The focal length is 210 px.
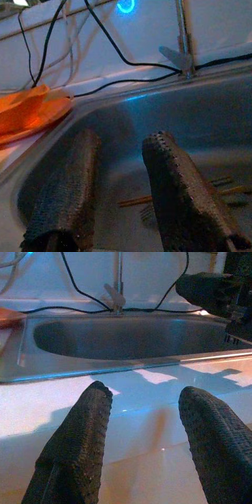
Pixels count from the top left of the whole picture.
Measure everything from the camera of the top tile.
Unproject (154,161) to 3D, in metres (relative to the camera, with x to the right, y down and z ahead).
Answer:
(0.011, 0.014, 0.086)

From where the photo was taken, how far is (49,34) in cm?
43.9

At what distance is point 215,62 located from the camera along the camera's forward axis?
46.9 centimetres

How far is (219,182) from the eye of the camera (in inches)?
15.92

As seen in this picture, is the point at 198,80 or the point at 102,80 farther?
the point at 102,80

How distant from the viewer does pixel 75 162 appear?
6.9 centimetres

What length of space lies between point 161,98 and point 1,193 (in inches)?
12.80

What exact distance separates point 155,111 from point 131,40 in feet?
0.584

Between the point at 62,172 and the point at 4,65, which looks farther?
the point at 4,65

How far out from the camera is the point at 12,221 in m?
0.182

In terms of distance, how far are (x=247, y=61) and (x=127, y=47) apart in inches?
9.86

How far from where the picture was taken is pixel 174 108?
433 millimetres

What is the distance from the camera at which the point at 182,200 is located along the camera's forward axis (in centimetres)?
6.3

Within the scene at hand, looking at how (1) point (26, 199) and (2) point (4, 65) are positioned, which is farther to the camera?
(2) point (4, 65)

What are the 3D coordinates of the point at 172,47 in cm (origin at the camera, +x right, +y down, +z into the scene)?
(10.3, -17.6, 47.3)

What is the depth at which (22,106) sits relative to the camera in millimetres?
378

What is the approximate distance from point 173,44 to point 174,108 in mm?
150
